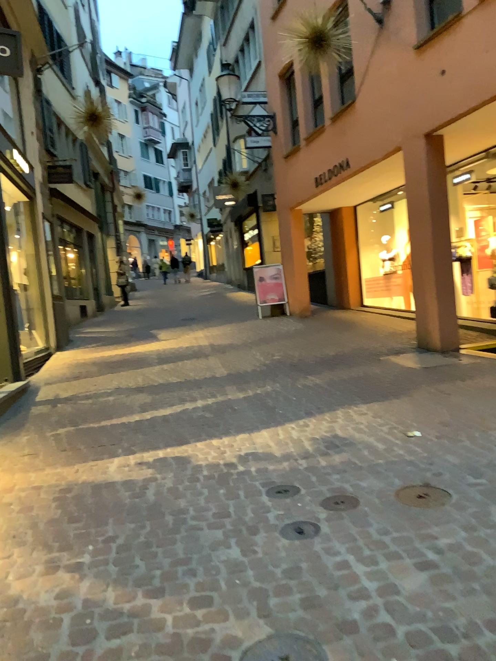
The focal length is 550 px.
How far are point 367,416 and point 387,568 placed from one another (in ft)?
6.95

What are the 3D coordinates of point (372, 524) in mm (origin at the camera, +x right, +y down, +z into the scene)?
(588, 944, 2572)

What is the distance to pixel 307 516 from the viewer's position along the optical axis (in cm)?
271

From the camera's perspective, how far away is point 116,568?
2.35 meters

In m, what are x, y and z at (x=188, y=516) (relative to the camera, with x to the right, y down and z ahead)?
(-0.30, 0.99, 2.79)

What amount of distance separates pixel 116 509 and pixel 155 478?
0.44 meters

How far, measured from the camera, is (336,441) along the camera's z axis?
3766 mm

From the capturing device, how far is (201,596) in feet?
6.90

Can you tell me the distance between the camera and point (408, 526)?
8.27 feet

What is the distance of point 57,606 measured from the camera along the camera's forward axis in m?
2.10

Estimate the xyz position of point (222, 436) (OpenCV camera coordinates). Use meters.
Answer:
(-0.18, 0.84, 4.08)

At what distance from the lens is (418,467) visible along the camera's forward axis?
3205 mm

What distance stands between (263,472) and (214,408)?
5.14 feet

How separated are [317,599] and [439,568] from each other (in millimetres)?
515

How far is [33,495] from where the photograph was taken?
321 cm

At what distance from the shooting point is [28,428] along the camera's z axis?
4.68m
